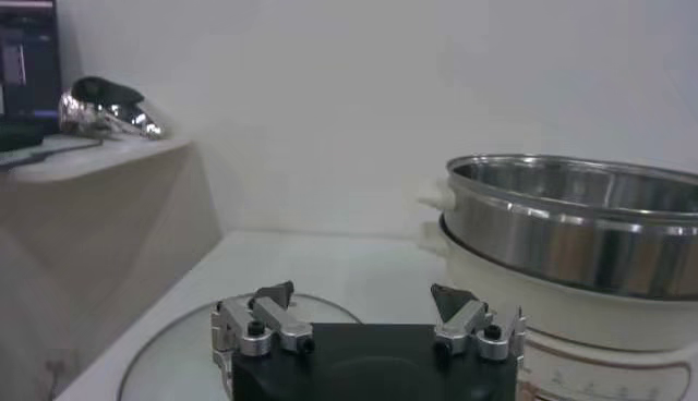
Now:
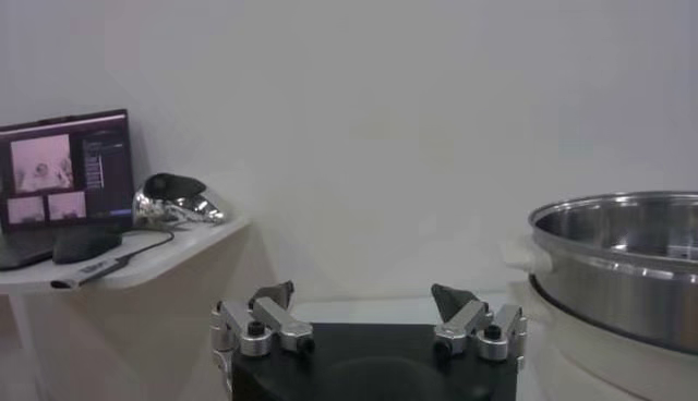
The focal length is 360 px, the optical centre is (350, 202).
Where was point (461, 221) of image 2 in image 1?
[398, 168]
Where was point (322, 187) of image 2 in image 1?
[267, 117]
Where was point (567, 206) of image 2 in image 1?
[484, 160]
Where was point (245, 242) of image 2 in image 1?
[184, 163]
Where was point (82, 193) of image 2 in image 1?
[1, 87]
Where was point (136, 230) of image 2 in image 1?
[62, 134]
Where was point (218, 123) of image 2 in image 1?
[163, 32]
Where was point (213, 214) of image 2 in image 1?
[150, 128]
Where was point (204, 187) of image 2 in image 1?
[141, 98]
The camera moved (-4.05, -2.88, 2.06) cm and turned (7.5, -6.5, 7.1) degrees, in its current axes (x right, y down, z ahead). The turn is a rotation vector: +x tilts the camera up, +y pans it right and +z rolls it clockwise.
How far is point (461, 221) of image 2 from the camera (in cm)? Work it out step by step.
Same point in image 1: (398, 168)
Lens distortion: small
Without the rotation = (398, 168) rotated by (-7.5, 6.5, -7.1) degrees = (438, 207)
Shift in x = 438 - 461 = -23 px
Pixels from centre = 438 - 350 = 88 px
Depth = (focal length * move right - pixels from centre * move ahead) / shift = (360 * (-4.05) - 88 * 2.06) / (-23) = (-1458 - 181.28) / (-23) = -1639.28 / (-23) = 71.3 cm
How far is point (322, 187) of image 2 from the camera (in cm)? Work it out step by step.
Same point in image 1: (267, 117)
Lens distortion: small
Without the rotation = (267, 117) rotated by (-7.5, 6.5, -7.1) degrees = (304, 175)
Shift in x = 304 - 322 = -18 px
Pixels from centre = 304 - 350 = -46 px
Depth = (focal length * move right - pixels from centre * move ahead) / shift = (360 * (-4.05) - (-46) * 2.06) / (-18) = (-1458 - (-94.76)) / (-18) = -1363.24 / (-18) = 75.7 cm
